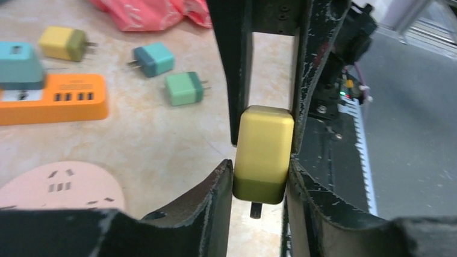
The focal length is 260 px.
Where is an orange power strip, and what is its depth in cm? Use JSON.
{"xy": [51, 96], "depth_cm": 28.7}
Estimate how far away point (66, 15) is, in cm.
40.3
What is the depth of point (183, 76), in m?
0.367
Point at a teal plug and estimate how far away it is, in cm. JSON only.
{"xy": [18, 64], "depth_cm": 25.6}
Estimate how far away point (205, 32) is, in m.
0.478
